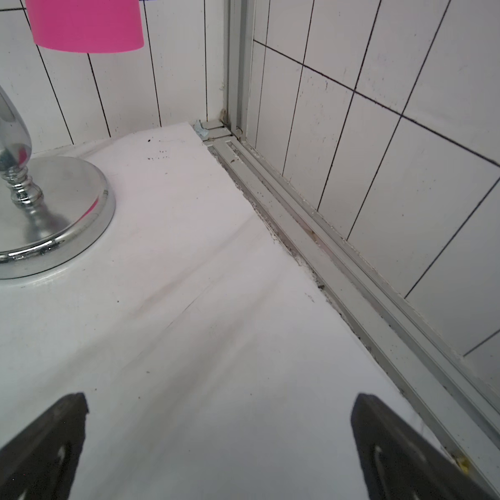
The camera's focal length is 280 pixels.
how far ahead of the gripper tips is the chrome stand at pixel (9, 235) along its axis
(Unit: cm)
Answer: 15.3 centimetres.
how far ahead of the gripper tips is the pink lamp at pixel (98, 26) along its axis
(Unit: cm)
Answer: 18.2 centimetres.
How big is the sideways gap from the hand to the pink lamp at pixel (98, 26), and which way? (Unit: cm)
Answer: Left by 8.9 centimetres.
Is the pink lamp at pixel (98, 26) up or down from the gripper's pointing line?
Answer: Up.
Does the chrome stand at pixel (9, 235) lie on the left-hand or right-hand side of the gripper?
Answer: Left.
